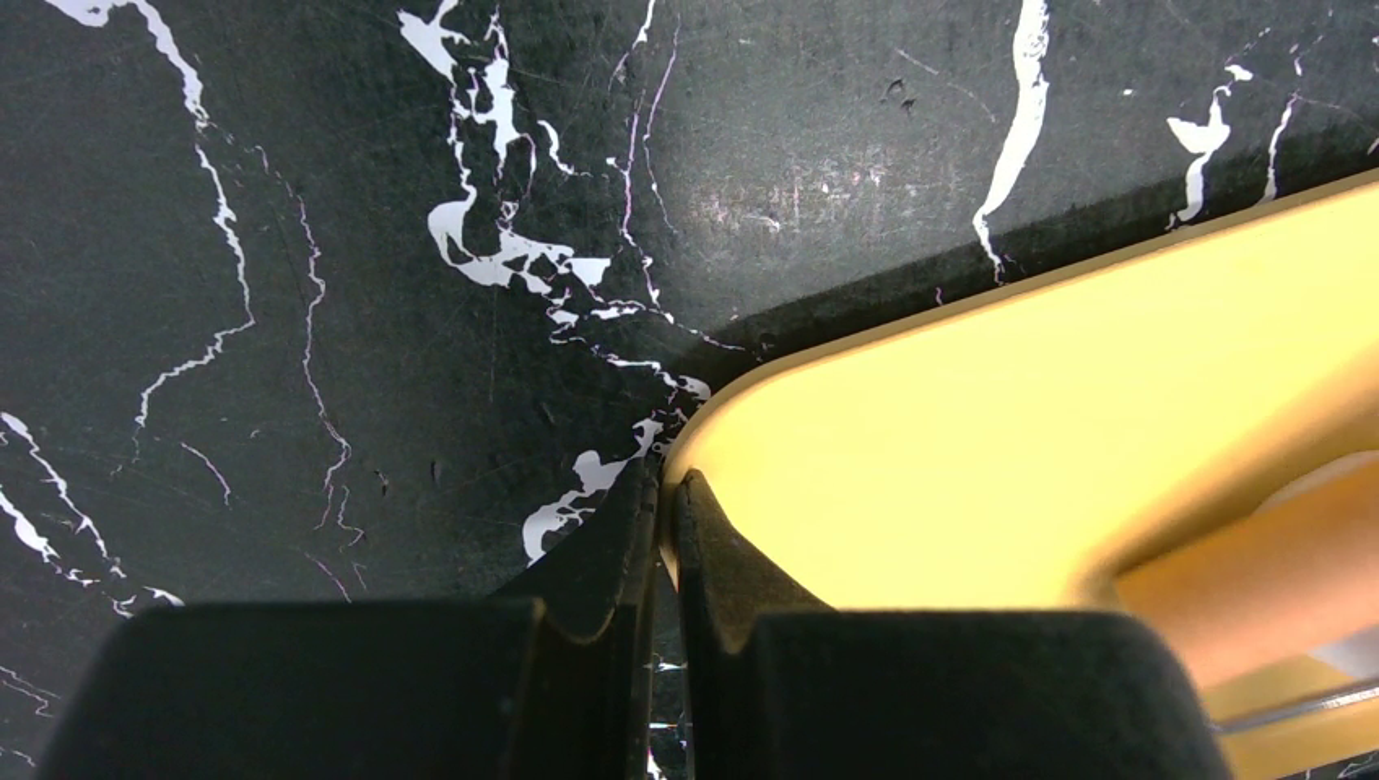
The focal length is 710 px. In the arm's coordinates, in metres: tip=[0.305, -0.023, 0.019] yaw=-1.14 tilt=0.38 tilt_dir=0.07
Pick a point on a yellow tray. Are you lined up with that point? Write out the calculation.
Yellow tray: at (974, 455)
Going straight down, the gripper lands at: (664, 474)
Offset right in the picture ≈ 0.071 m
Offset up in the picture ≈ -0.002 m
Picture right, in the arm's axes = (cos(yaw), sin(yaw)) = (cos(-1.14), sin(-1.14)) = (0.418, -0.909)
Picture up, in the arm's axes = (-sin(yaw), cos(yaw)) = (0.909, 0.418)
Move = offset right × picture right + offset up × picture up = 0.071 × (0.418, -0.909) + (-0.002) × (0.909, 0.418) = (0.028, -0.065) m
Goal = tip + move = (0.305, -0.023) + (0.028, -0.065) = (0.333, -0.088) m
Distance to move = √(0.028² + (-0.065)²) = 0.071 m
Lined up (within 0.02 m)? 0.071 ≥ 0.02, so no
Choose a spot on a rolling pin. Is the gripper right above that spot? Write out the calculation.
Rolling pin: at (1261, 592)
Going straight down, the gripper lands at: (664, 474)
Offset right in the picture ≈ 0.140 m
Offset up in the picture ≈ -0.033 m
Picture right, in the arm's axes = (cos(yaw), sin(yaw)) = (cos(-1.14), sin(-1.14)) = (0.418, -0.909)
Picture up, in the arm's axes = (-sin(yaw), cos(yaw)) = (0.909, 0.418)
Move = offset right × picture right + offset up × picture up = 0.140 × (0.418, -0.909) + (-0.033) × (0.909, 0.418) = (0.029, -0.141) m
Goal = tip + move = (0.305, -0.023) + (0.029, -0.141) = (0.334, -0.164) m
Distance to move = √(0.029² + (-0.141)²) = 0.144 m
Lined up (within 0.02 m)? 0.144 ≥ 0.02, so no
